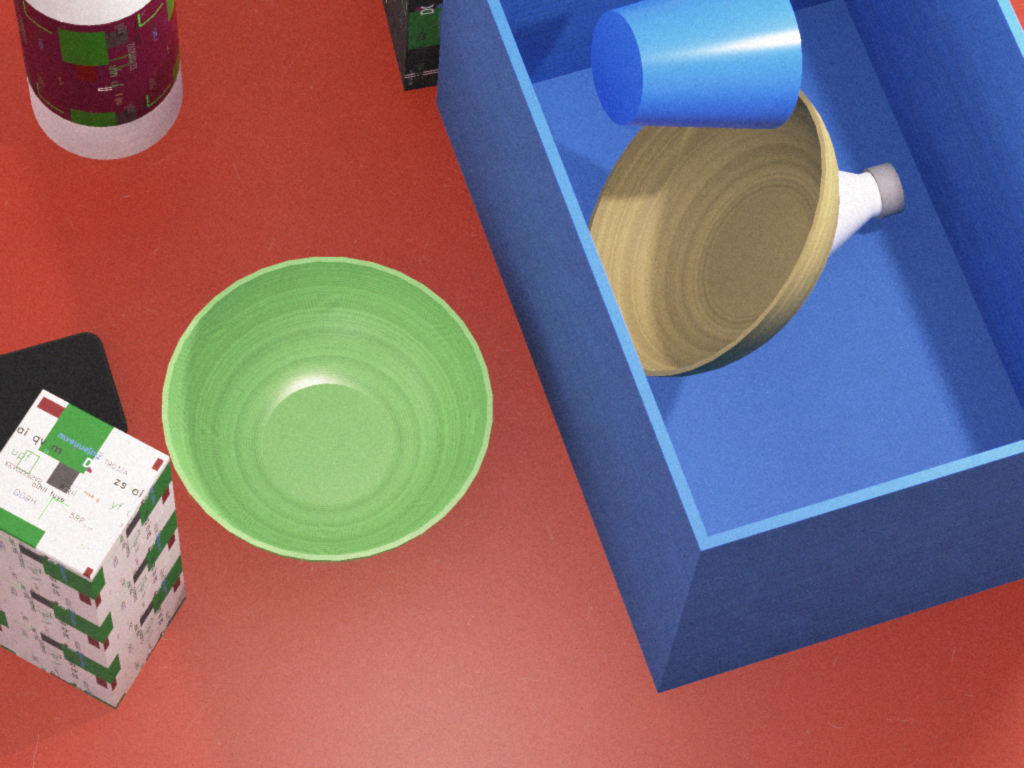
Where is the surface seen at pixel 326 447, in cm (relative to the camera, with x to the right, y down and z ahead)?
(-10.3, 3.5, 179.6)

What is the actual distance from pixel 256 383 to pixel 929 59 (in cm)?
41.8

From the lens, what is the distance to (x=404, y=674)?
5.742 ft

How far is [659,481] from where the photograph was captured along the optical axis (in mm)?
1597

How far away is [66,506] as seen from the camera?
1560 millimetres

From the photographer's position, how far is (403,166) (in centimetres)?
187.4

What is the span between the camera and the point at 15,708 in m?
1.73

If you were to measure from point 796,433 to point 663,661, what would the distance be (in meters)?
0.18

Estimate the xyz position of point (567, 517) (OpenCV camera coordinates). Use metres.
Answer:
(0.031, 0.074, 1.792)

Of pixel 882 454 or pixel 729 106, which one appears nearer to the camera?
pixel 729 106

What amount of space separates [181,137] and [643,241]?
0.28 m

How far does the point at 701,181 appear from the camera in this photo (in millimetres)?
1785

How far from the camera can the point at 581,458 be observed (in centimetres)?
177.2

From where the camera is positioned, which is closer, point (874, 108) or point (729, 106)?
point (729, 106)

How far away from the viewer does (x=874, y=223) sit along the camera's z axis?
6.140 feet

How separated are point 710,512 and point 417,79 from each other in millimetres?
311

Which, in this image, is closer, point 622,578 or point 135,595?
point 135,595
